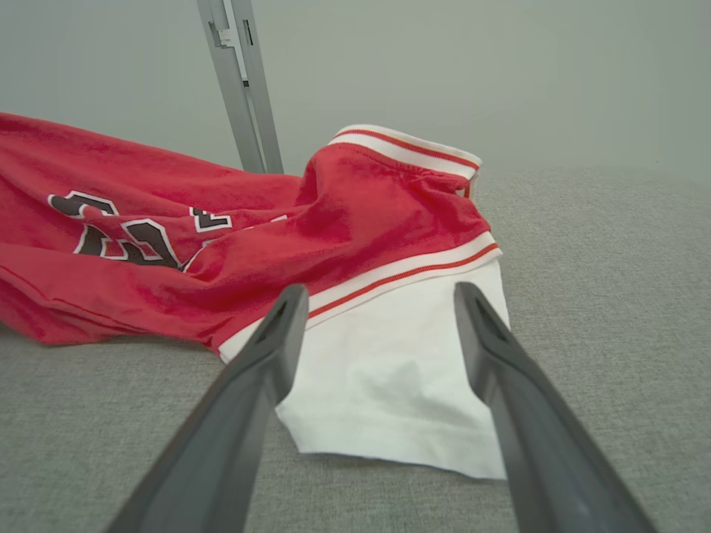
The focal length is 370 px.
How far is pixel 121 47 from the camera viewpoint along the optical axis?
23.46 inches

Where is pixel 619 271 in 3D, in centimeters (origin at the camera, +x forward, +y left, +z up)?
(23.9, -17.9, -0.3)

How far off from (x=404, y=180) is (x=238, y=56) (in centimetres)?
53.6

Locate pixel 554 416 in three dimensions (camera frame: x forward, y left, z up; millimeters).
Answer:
(66, -37, -28)

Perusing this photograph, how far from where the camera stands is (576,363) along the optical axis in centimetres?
18.5

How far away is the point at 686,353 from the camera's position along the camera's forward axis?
18.5cm

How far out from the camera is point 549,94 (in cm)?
61.6

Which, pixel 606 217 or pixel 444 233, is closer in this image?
pixel 444 233

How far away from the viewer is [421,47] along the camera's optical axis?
0.583m

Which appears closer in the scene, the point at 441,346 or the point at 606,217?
the point at 441,346

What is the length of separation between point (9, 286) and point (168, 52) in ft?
1.777

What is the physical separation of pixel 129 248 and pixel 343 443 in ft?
0.637

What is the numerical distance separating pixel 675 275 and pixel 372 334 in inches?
8.50

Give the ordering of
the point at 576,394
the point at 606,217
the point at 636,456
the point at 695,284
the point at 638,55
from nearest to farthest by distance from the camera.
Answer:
the point at 636,456 → the point at 576,394 → the point at 695,284 → the point at 606,217 → the point at 638,55

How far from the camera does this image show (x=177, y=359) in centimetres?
20.0

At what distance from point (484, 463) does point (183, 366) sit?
15.4cm

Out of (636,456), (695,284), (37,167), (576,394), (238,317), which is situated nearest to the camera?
(636,456)

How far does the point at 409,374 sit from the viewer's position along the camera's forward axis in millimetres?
160

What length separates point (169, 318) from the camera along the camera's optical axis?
19.9 cm

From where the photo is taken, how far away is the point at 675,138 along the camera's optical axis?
0.651 metres

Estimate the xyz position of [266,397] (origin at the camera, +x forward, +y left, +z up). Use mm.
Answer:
(78, 19, -28)

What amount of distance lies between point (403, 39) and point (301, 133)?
23.3 centimetres

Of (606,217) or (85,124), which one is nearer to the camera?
(606,217)
